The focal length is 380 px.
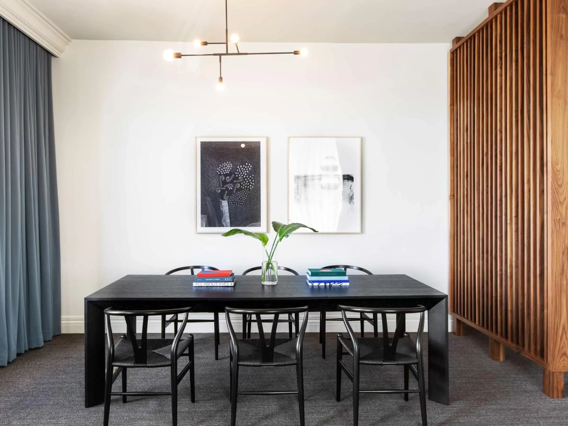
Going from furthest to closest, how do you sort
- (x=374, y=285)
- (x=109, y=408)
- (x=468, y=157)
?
(x=468, y=157)
(x=374, y=285)
(x=109, y=408)

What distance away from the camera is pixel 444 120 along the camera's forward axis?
13.7 feet

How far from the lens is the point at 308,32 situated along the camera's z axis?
3.88 meters

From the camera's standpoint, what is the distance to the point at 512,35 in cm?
309

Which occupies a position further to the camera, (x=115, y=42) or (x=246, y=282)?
(x=115, y=42)

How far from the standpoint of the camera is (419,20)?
366 centimetres

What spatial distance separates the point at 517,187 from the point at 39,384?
4.02 meters

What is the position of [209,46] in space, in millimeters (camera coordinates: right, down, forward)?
(-793, -1775, 4022)

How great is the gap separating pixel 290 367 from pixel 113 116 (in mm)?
3110

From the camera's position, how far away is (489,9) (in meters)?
3.39

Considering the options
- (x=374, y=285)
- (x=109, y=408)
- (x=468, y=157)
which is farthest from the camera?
(x=468, y=157)

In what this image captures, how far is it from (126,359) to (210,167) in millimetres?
2237

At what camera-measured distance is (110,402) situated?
2321 millimetres

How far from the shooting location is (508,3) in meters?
3.09

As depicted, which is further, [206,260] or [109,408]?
[206,260]

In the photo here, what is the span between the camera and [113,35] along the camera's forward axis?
3902 mm

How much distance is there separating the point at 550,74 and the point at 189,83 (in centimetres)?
322

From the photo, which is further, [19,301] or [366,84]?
[366,84]

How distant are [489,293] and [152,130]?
3680mm

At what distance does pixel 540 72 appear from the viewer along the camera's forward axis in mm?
2777

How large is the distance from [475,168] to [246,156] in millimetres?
2283

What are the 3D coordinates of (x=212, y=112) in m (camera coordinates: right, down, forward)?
(-0.77, -1.08, 4.07)

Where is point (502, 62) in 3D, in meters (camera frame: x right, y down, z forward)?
(1.84, -1.27, 3.21)
